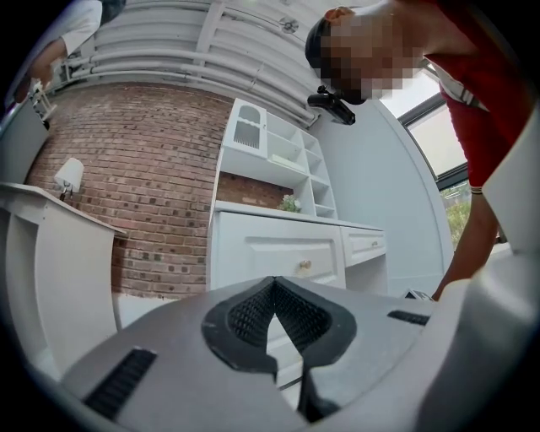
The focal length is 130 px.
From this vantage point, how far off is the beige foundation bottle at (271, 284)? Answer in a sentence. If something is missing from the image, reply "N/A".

N/A

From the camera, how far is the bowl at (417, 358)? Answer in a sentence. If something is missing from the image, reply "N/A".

N/A

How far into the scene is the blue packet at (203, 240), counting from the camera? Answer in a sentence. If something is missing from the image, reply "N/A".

N/A

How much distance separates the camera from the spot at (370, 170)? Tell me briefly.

About 107.2 cm from the camera.

